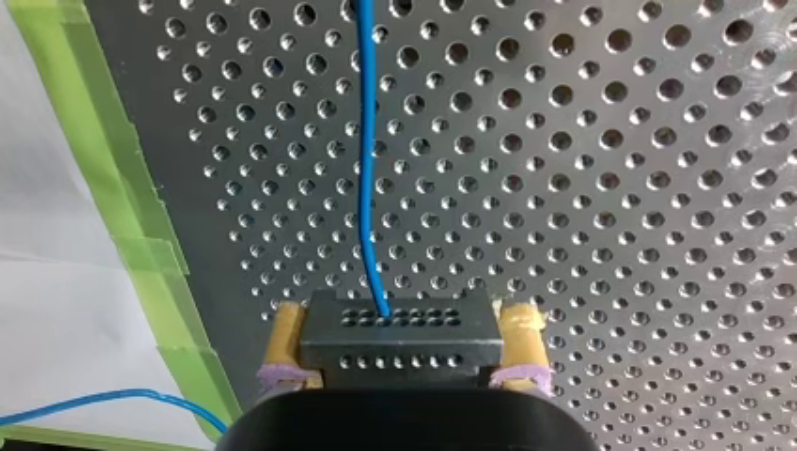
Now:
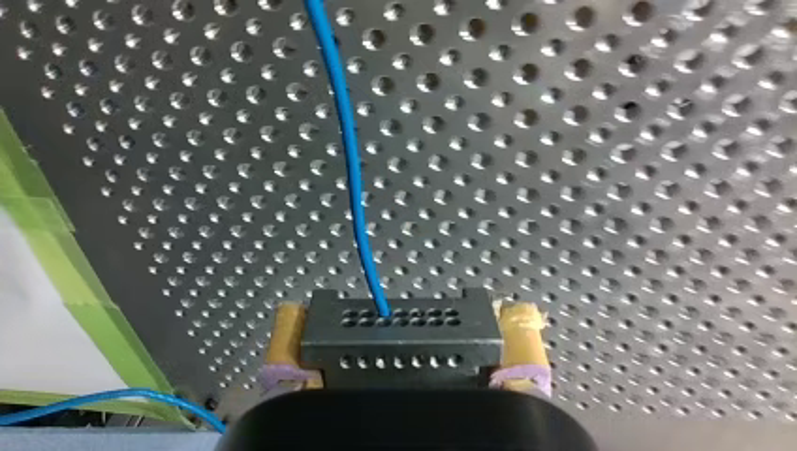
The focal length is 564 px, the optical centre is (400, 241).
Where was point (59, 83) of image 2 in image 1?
[211, 127]
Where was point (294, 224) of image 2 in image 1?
[428, 276]
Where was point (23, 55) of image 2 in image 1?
[177, 97]
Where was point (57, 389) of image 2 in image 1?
[124, 433]
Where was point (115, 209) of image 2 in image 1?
[239, 254]
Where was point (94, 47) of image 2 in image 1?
[258, 94]
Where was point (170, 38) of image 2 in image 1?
[341, 88]
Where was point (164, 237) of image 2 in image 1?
[284, 284]
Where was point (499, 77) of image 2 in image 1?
[689, 138]
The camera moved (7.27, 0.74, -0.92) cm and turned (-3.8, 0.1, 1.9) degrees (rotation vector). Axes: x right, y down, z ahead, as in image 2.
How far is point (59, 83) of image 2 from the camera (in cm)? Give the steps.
Same point in image 1: (211, 127)
Lens distortion: small
Corrected for the turn = (211, 127) rotated by (3.8, -0.1, -1.9) degrees = (203, 94)
Parallax in x = 203 − 59 = 144 px
Pixels from centre = 203 − 400 = -197 px
Depth = (focal length × move right − pixels from centre × move ahead) ÷ parallax = (564 × 7.27 − (-197) × (-0.92)) ÷ 144 = (4100.28 − 181.24) ÷ 144 = 3919.04 ÷ 144 = 27.2 cm
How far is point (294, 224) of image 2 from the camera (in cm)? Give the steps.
Same point in image 1: (428, 276)
Lens distortion: small
Corrected for the turn = (428, 276) rotated by (3.8, -0.1, -1.9) degrees = (427, 238)
Parallax in x = 427 − 294 = 133 px
Pixels from centre = 427 − 400 = 27 px
Depth = (focal length × move right − pixels from centre × move ahead) ÷ parallax = (564 × 7.27 − 27 × (-0.92)) ÷ 133 = (4100.28 − (-24.84)) ÷ 133 = 4125.12 ÷ 133 = 31.0 cm
